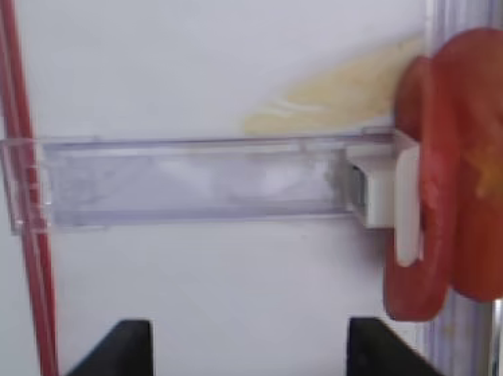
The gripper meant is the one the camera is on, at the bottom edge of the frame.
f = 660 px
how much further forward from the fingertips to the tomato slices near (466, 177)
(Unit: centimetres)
10.6
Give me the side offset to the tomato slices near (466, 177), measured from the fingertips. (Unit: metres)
0.073 right
